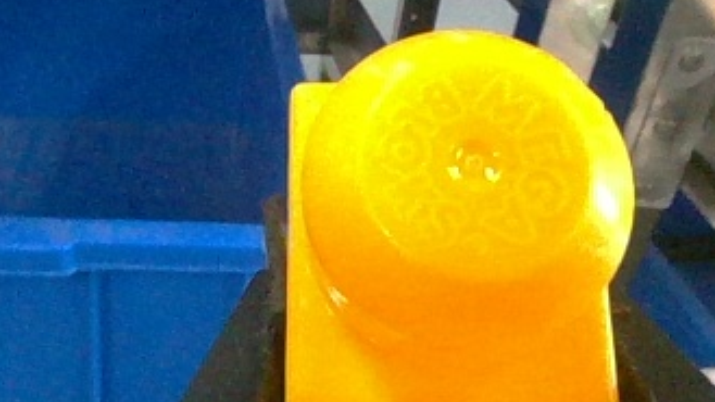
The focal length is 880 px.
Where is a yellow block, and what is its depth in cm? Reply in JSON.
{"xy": [461, 174], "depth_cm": 6.9}
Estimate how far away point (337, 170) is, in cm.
7.0
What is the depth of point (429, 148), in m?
0.070
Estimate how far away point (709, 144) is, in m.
0.564
